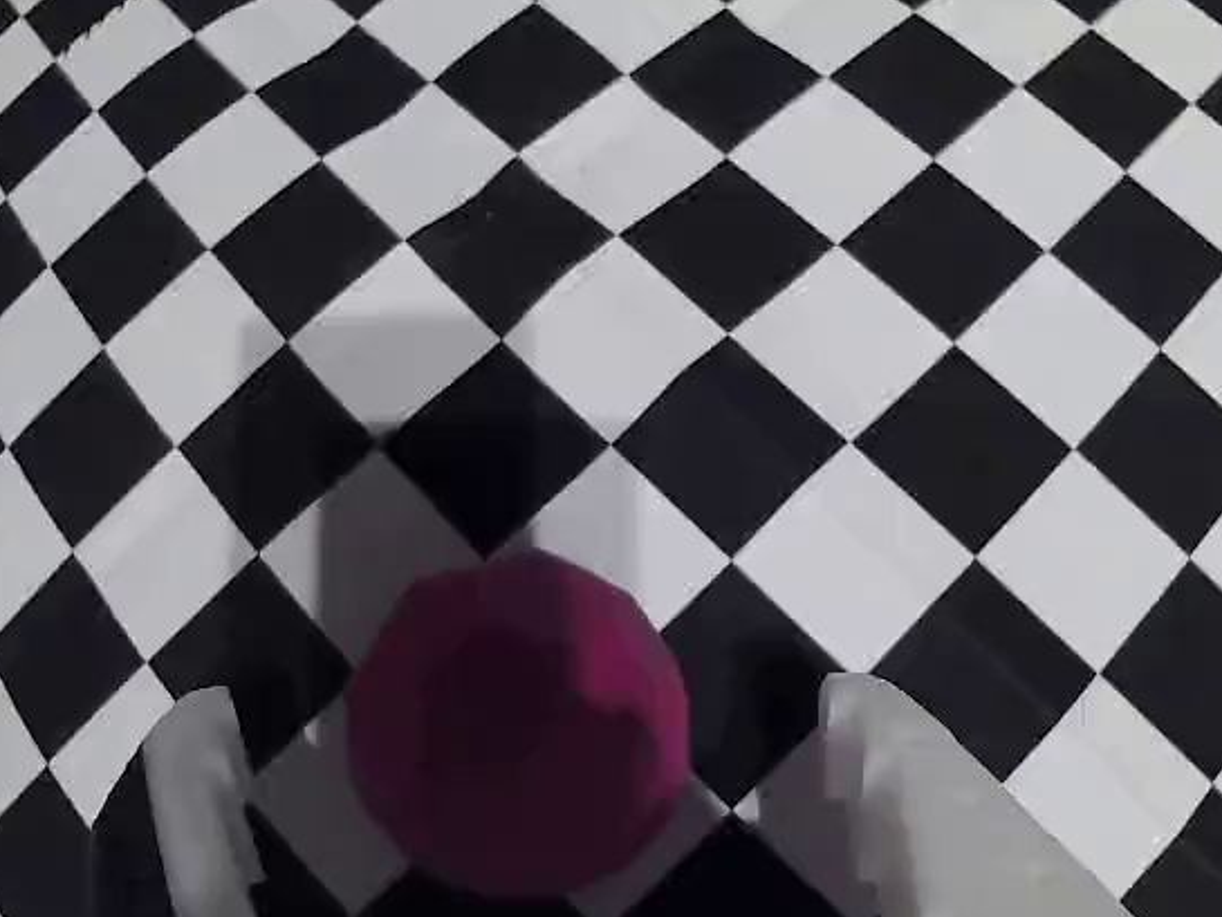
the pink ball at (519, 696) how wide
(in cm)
I'd put it at 3.2 cm.

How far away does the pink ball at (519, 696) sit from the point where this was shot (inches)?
Roughly 4.2 in.

